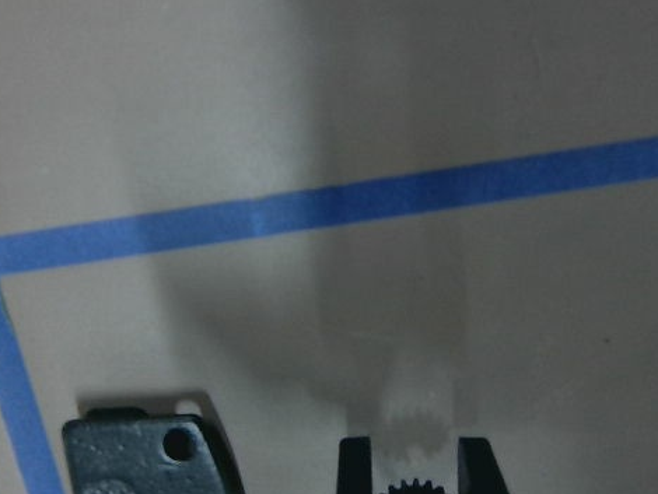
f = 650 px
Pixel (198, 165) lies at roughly 0.153 m from the camera.
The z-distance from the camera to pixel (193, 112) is 0.150 m.
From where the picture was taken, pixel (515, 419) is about 0.165 m away.
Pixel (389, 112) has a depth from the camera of 0.147 m.
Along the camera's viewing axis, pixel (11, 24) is 0.147 m out.
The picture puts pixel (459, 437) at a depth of 0.156 m.
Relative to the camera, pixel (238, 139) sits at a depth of 0.151 m.
